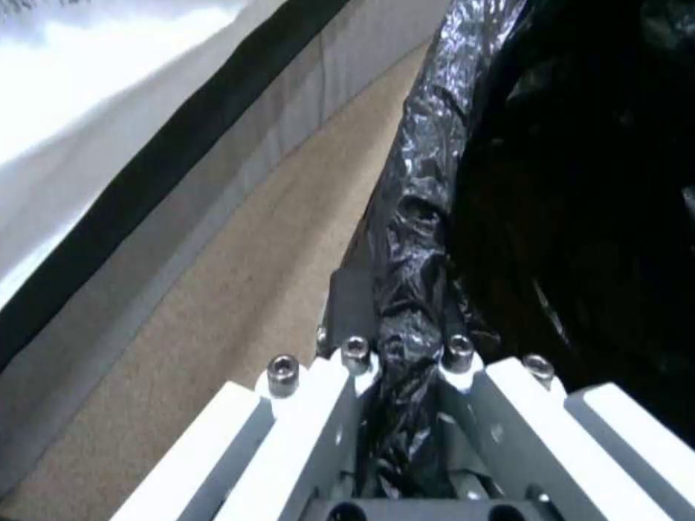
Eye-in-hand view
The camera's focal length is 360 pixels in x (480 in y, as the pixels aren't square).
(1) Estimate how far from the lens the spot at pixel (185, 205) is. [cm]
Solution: 50.1
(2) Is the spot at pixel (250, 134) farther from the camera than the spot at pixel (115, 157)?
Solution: yes
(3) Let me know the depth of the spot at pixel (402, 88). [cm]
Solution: 76.3
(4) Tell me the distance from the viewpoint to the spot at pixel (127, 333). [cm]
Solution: 48.4
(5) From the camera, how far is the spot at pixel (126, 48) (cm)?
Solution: 22.9
